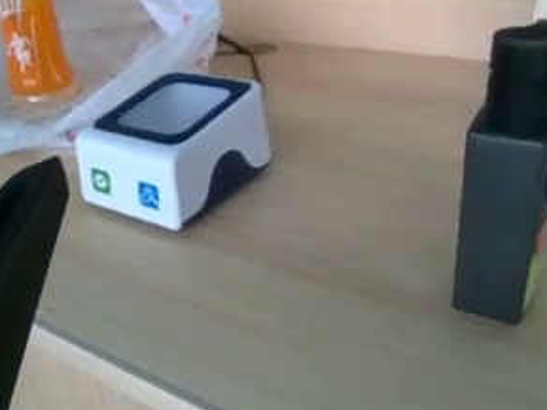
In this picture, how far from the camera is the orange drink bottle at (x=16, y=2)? 608 millimetres
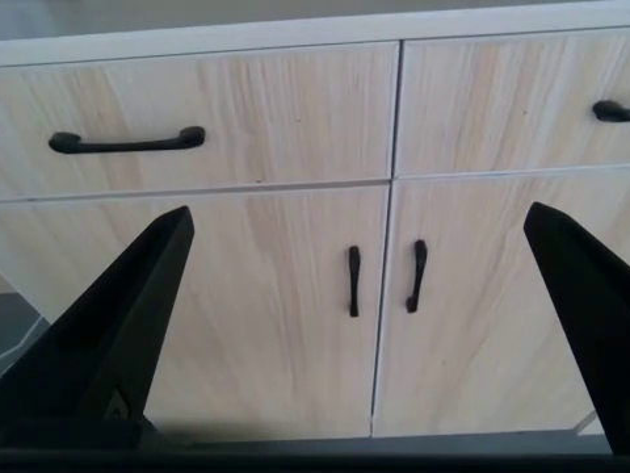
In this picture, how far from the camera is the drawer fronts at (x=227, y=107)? 345 millimetres
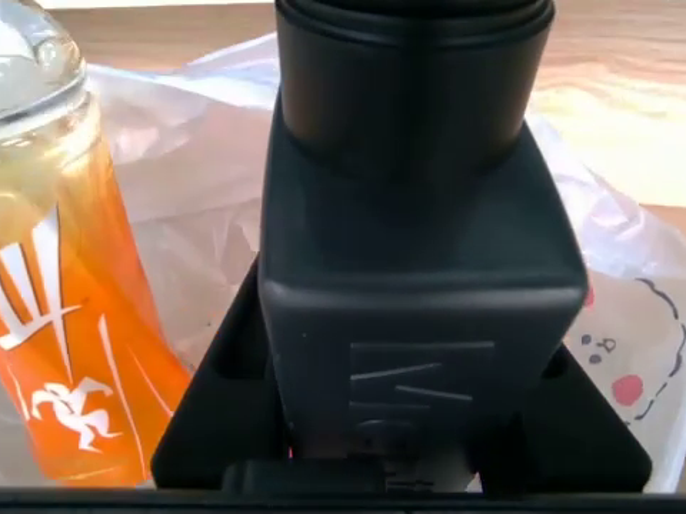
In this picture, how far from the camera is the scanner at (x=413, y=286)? 52 millimetres
